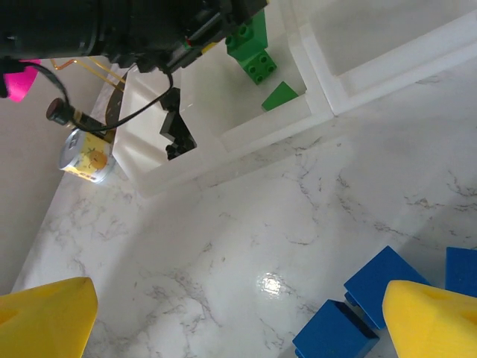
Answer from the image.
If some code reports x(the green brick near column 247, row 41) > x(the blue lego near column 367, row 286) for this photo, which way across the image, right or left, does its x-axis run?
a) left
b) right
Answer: a) left
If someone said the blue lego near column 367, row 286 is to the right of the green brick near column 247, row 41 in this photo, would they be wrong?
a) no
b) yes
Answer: a) no
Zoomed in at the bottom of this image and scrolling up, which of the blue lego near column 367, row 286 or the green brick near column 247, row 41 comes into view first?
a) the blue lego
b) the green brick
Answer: a) the blue lego
